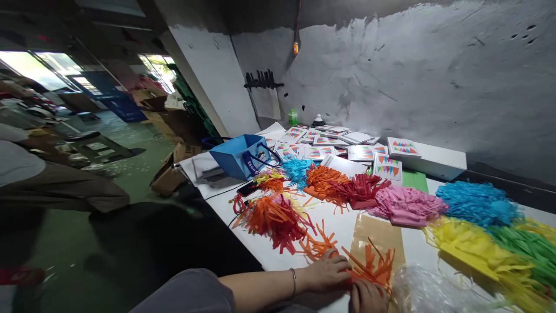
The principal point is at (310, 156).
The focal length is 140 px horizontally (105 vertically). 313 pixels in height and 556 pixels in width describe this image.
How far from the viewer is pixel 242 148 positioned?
2.697 feet

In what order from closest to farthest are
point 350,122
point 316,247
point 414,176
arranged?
1. point 316,247
2. point 414,176
3. point 350,122

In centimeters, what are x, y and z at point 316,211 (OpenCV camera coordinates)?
(2.9, 32.9, 61.5)

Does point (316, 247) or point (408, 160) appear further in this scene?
point (408, 160)

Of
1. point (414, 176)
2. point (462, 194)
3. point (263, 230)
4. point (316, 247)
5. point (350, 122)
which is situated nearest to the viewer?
point (316, 247)

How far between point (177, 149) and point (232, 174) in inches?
67.51

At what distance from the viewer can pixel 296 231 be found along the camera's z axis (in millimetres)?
534

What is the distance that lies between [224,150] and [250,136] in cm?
20.1

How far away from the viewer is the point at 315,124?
125.3cm

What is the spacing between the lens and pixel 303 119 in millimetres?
1448

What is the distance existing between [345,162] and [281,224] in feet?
1.78

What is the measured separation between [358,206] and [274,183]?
42.7 centimetres

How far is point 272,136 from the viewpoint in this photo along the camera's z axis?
120.4 centimetres

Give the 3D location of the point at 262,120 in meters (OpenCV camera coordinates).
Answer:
(-0.659, -0.645, 1.900)

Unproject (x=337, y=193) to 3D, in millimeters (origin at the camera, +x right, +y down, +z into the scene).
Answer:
(134, 245, 666)

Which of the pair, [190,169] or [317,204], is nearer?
[317,204]

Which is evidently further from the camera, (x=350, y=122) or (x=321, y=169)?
(x=350, y=122)

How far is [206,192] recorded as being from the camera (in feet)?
2.31

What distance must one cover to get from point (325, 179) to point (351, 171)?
0.563ft

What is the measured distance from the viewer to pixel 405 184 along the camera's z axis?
2.518ft

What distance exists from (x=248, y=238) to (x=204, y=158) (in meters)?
0.76

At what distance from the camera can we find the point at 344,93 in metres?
1.02

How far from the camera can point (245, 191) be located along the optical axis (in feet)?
2.35
